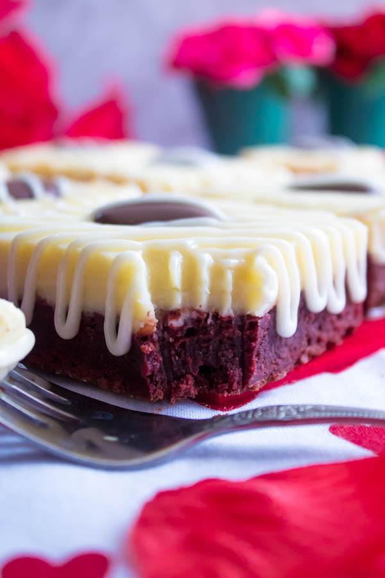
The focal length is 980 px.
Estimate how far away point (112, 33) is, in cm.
60.0
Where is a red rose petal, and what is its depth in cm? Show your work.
Pixel: (102, 119)
Opposite edges: (65, 134), (128, 108)
Size in pixels = √((128 - 65)² + (134 - 108)²) = 68 px
Physical size ≈ 4.0 cm
Depth = focal length × physical size / size in pixels = 980 × 4.0 / 68 = 57.6 cm
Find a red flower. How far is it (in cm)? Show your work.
Pixel: (251, 47)
Opposite edges: (168, 59), (331, 37)
Size in pixels = √((331 - 168)² + (59 - 37)²) = 164 px
Physical size ≈ 9.4 cm
Depth = focal length × physical size / size in pixels = 980 × 9.4 / 164 = 56.2 cm
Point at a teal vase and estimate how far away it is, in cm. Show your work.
Pixel: (244, 116)
Opposite edges: (203, 110), (290, 122)
Size in pixels = √((290 - 203)² + (122 - 110)²) = 88 px
Physical size ≈ 5.2 cm
Depth = focal length × physical size / size in pixels = 980 × 5.2 / 88 = 57.9 cm
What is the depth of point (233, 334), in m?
0.30
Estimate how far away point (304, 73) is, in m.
0.58
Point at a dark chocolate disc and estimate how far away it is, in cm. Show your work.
Pixel: (150, 212)
Opposite edges: (94, 215), (213, 210)
Size in pixels = √((213 - 94)² + (215 - 210)²) = 119 px
Physical size ≈ 4.0 cm
Depth = focal length × physical size / size in pixels = 980 × 4.0 / 119 = 32.9 cm
